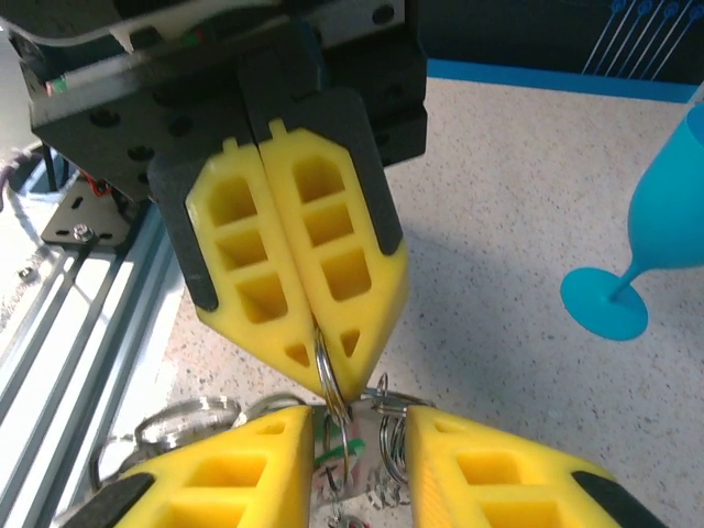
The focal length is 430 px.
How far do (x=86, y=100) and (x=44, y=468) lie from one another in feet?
0.832

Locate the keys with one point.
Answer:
[356, 461]

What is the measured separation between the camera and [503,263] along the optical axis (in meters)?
0.387

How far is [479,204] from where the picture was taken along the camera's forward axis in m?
0.433

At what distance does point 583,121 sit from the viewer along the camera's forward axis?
550mm

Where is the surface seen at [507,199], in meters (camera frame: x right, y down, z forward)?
(0.158, -0.071, 0.442)

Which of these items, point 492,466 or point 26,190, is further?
point 26,190

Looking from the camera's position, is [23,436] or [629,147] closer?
[23,436]

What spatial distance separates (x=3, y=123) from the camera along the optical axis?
1.460 ft

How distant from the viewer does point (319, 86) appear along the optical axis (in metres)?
0.099

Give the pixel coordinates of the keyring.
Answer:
(329,374)

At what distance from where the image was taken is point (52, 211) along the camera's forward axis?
1.219 feet

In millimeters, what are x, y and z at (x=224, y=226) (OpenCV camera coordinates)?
(-29, -10, 99)

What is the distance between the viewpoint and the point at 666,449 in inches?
11.67

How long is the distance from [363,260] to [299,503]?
0.168ft

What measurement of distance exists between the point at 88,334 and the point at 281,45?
289mm

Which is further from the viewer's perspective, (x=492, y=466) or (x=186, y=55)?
(x=186, y=55)

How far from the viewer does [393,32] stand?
121mm
